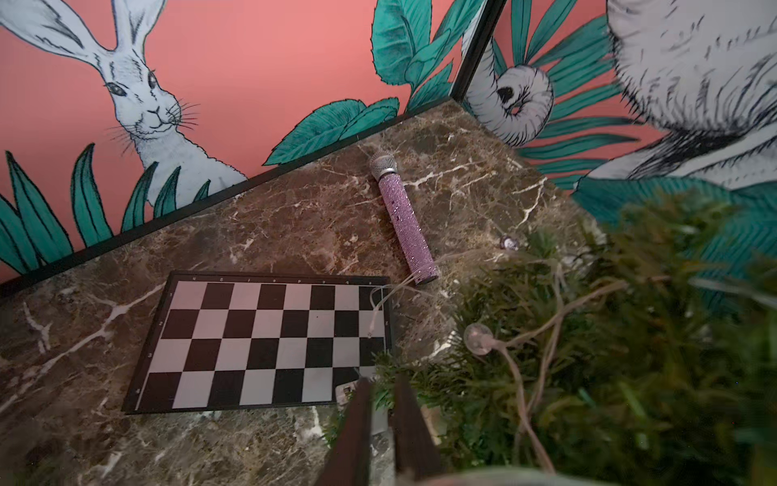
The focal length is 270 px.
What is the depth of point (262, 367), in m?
0.306
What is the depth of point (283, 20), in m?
0.363
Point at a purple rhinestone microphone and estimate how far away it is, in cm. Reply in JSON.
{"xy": [425, 270], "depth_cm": 40.3}
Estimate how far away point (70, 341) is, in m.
0.309
